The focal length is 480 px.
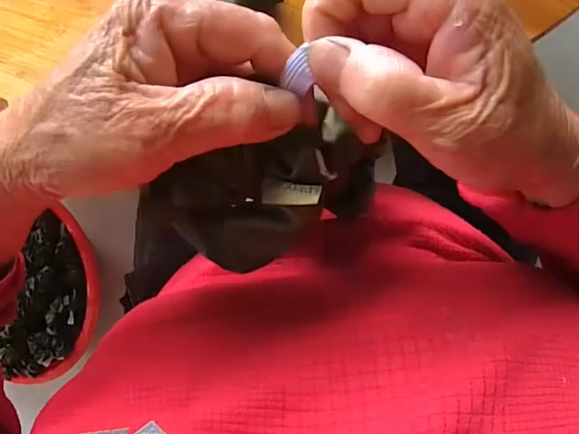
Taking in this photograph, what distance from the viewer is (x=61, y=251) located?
33.87 inches

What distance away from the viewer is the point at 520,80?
133mm

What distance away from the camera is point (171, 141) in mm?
142

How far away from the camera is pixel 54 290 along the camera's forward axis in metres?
0.845

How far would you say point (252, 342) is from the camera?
0.206 metres

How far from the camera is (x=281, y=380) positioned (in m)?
0.186

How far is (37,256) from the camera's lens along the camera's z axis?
2.776ft

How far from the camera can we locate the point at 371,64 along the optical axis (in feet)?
0.450
